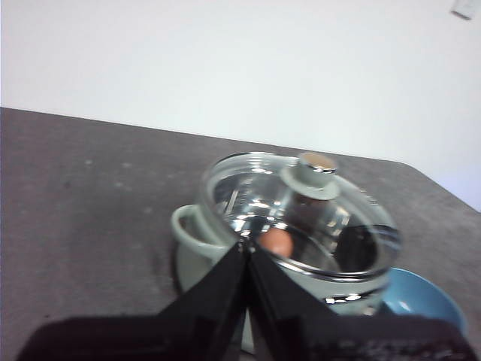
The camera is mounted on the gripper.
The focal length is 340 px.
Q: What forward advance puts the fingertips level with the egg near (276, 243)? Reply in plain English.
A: Along the gripper's pointing direction, the egg near (276, 243) lies ahead of the fingertips by 241 millimeters.
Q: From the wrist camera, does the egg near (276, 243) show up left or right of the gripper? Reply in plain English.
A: To bring the tool in line with the egg near (276, 243), nudge it right.
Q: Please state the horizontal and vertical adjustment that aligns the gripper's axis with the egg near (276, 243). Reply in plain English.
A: The in-plane displacement from the gripper axis to the egg near (276, 243) amounts to 37 millimeters to the right and 141 millimeters down.
